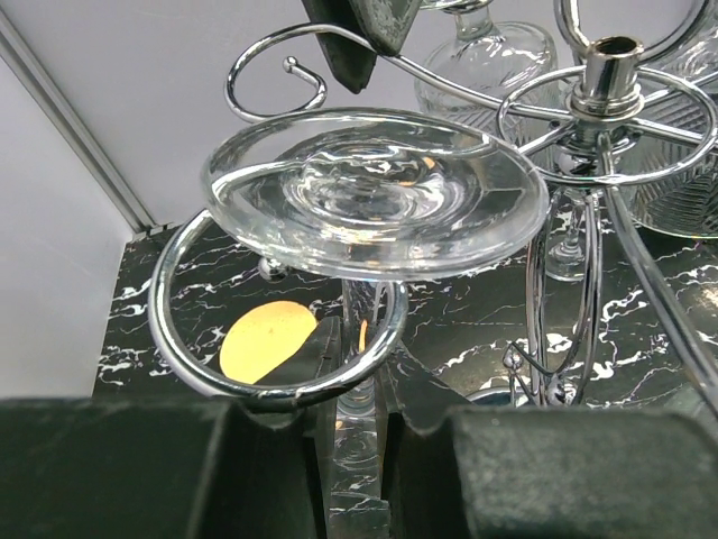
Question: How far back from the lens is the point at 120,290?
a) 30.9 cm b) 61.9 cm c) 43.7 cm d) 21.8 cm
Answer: b)

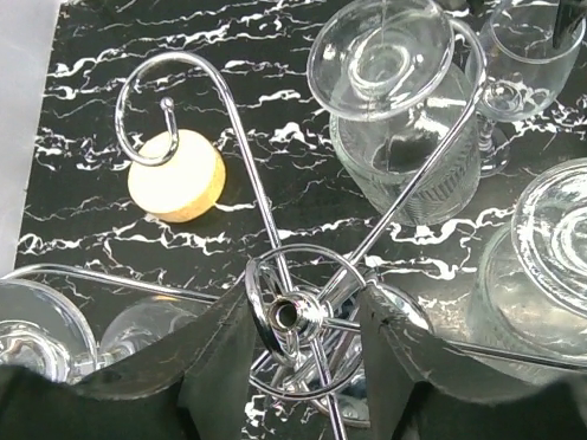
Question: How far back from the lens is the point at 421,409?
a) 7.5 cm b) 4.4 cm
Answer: a)

